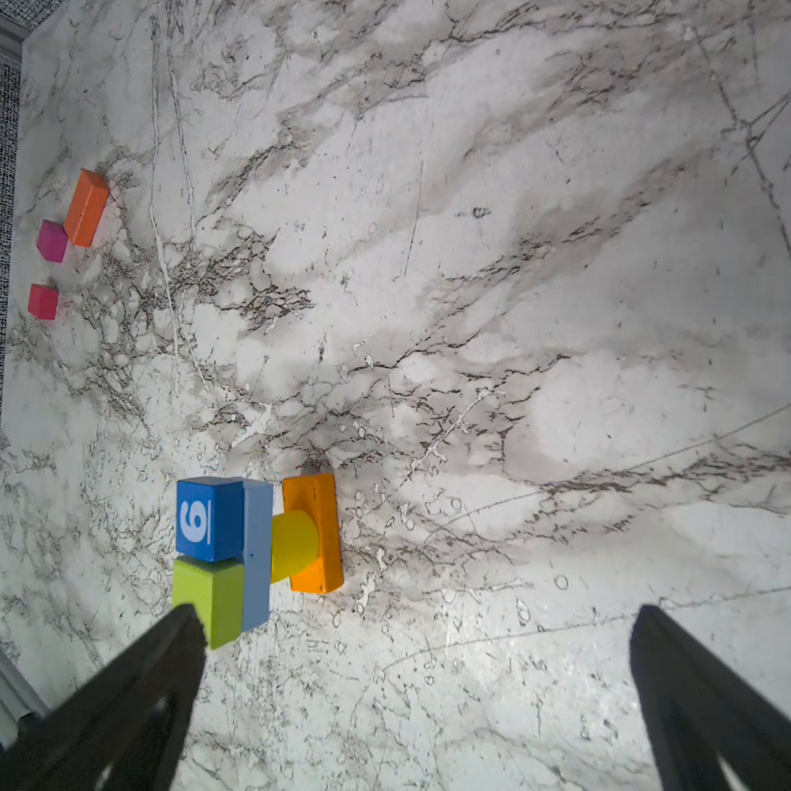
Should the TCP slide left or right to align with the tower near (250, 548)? left
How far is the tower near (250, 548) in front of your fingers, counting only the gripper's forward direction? 0.084 meters
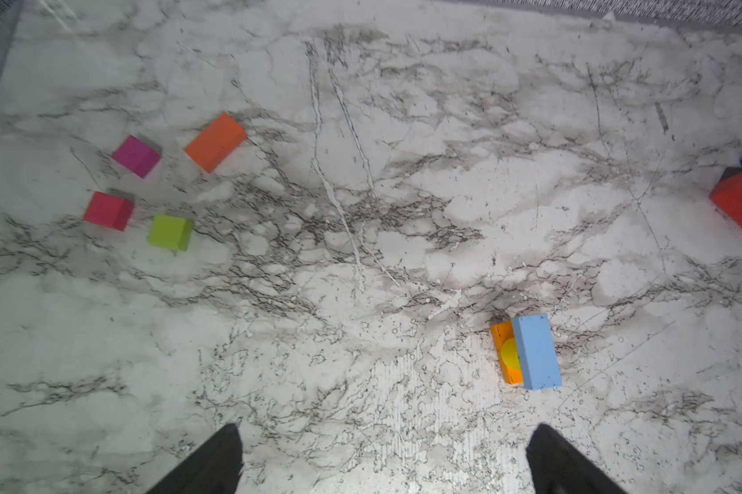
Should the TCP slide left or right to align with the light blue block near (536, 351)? right
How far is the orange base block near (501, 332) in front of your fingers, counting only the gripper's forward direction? 0.189 meters
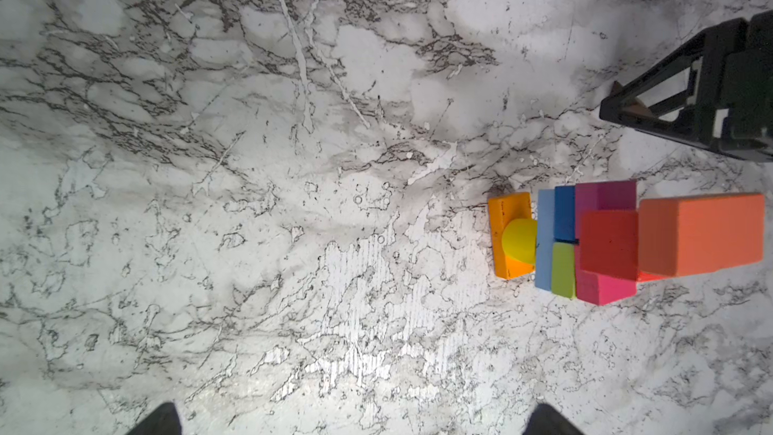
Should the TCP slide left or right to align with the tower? right
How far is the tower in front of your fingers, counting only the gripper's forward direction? 0.088 meters
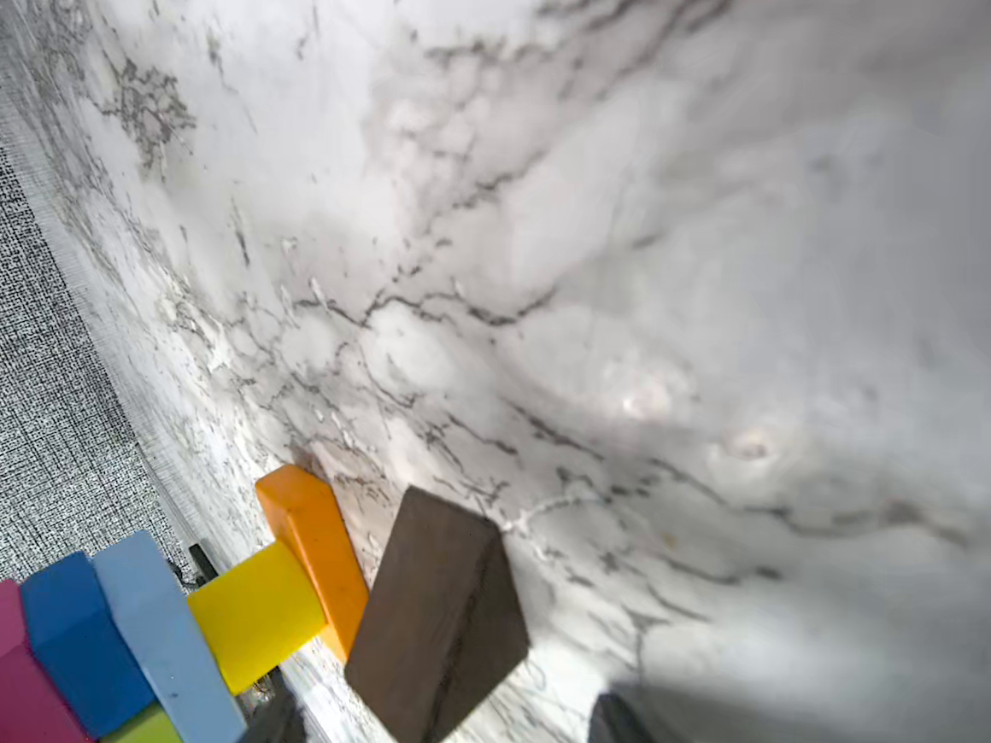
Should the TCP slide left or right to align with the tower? left
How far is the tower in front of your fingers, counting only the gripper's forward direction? 0.030 meters
